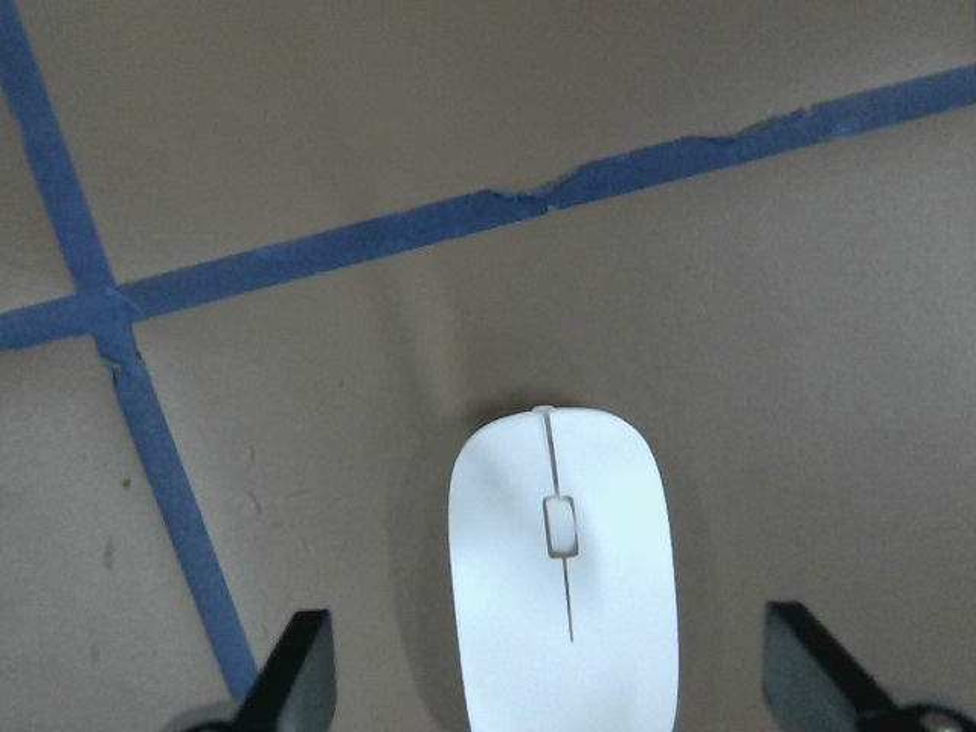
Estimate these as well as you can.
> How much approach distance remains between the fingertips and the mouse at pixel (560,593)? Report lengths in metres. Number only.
0.027
